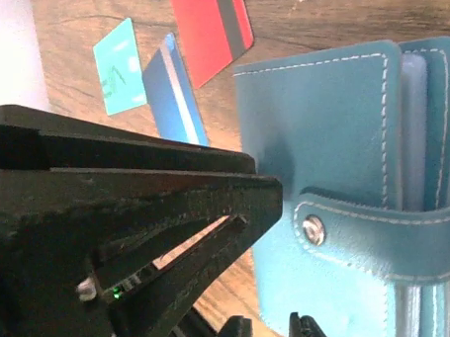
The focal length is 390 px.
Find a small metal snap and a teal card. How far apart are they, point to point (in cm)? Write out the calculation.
Small metal snap: pixel (313, 226), depth ≈ 12.0 cm
Teal card: pixel (118, 60), depth ≈ 27.5 cm
Difference across the image ≈ 16.1 cm
Depth difference = 27.5 - 12.0 = 15.5 cm
Distance = √(difference across the image² + depth difference²) = √(16.1² + 15.5²) = 22.3 cm
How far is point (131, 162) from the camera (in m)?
0.114
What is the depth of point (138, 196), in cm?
8.5
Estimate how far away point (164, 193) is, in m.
0.091
